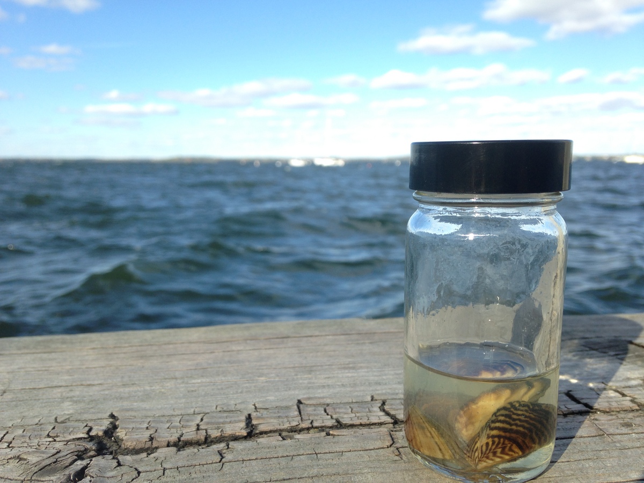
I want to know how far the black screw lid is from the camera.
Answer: It's roughly 19.3 cm from the lens.
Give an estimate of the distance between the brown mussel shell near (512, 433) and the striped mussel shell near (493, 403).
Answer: I'd say 1.0 cm.
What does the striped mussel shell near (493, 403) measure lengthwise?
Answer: It's 2.8 cm long.
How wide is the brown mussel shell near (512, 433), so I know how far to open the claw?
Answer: 1.5 cm
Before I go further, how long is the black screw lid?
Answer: close to 4.2 cm
